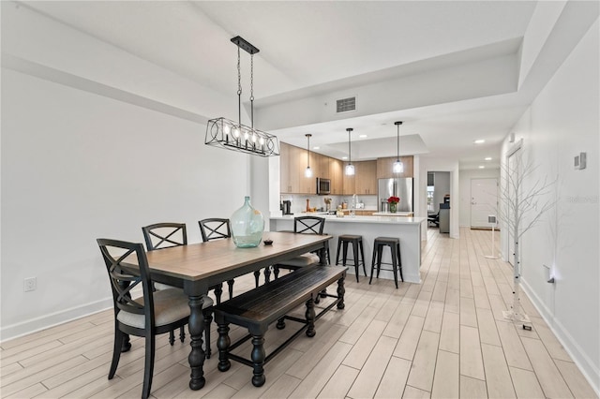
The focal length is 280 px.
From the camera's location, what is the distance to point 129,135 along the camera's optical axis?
133 inches

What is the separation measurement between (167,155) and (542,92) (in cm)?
453

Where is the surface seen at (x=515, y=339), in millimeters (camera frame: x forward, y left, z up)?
(2412, -1871, -1219)

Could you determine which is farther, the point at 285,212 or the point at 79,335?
the point at 285,212

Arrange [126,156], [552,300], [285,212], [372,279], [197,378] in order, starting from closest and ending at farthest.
[197,378]
[552,300]
[126,156]
[372,279]
[285,212]

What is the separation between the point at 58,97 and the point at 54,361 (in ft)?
7.96

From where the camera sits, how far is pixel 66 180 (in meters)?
2.85

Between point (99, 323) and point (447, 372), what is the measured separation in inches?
126

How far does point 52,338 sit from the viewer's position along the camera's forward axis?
8.27 ft

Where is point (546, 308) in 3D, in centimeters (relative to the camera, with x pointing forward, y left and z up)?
(278, -246, -109)

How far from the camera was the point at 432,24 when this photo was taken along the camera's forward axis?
2471 millimetres

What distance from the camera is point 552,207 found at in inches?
106

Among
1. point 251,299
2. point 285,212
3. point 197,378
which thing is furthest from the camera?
point 285,212

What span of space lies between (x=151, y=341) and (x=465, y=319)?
2.83m

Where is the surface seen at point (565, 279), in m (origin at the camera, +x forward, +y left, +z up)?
(2.31, -2.22, -0.67)

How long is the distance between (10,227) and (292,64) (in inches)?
126

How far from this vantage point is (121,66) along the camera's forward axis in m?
2.96

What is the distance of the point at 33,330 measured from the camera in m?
2.62

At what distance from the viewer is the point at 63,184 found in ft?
9.28

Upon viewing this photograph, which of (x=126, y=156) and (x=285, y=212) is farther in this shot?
(x=285, y=212)

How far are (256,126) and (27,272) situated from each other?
351 cm

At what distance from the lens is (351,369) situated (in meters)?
2.00
